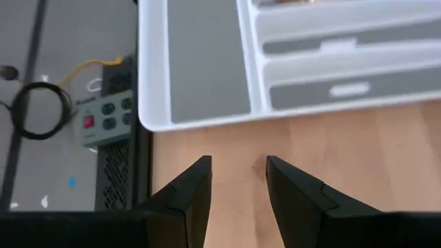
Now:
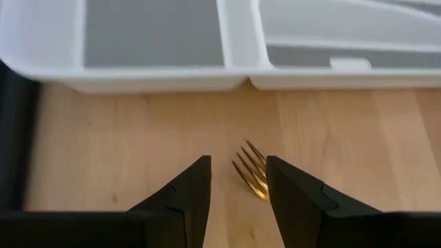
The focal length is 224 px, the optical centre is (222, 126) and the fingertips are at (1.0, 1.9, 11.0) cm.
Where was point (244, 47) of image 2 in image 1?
[257, 97]
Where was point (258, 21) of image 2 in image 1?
[261, 83]
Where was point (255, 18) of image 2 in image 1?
[259, 81]
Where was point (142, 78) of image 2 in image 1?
[200, 126]
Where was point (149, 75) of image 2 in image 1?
[203, 124]
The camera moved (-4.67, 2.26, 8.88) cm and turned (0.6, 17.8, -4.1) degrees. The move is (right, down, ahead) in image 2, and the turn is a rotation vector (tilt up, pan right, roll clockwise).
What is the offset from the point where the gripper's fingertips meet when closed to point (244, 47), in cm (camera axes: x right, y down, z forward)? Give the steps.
Match in image 1: (257, 97)
Lens distortion: small
Corrected for the turn = (257, 97) rotated by (-0.6, -17.8, 4.1) degrees = (189, 99)
Disparity in x = 189 - 244 = -55 px
Pixels from centre = 189 - 222 = -33 px
Depth = (focal length * move right - pixels from centre * move ahead) / disparity = (224 * (-4.67) - (-33) * 8.88) / (-55) = (-1046.08 - (-293.04)) / (-55) = -753.04 / (-55) = 13.7 cm
Right of the camera = (x - centre x) * depth / focal length = (244 - 222) * 13.7 / 224 = 1.3 cm
Down from the camera = (y - centre y) * depth / focal length = (47 - 126) * 13.7 / 224 = -4.8 cm
Offset = (right, down, depth) - fingertips = (1.3, -4.8, 13.7) - (1.0, 1.9, 11.0) = (0.3, -6.7, 2.7) cm
Between the fingers? no
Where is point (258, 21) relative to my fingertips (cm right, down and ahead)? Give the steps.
Match in image 1: (261, 83)
Lens distortion: small
Corrected for the turn = (261, 83) rotated by (-0.6, -17.8, 4.1) degrees = (194, 86)
Disparity in y = 86 - 21 = 65 px
Pixels from centre = 86 - 126 = -40 px
Depth = (focal length * move down - pixels from centre * move ahead) / disparity = (224 * 2.26 - (-40) * 8.88) / 65 = (506.24 - (-355.2)) / 65 = 861.44 / 65 = 13.3 cm
Right of the camera = (x - centre x) * depth / focal length = (258 - 222) * 13.3 / 224 = 2.1 cm
Down from the camera = (y - centre y) * depth / focal length = (21 - 126) * 13.3 / 224 = -6.2 cm
Offset = (right, down, depth) - fingertips = (2.1, -6.2, 13.3) - (1.0, 1.9, 11.0) = (1.1, -8.1, 2.3) cm
Between the fingers? no
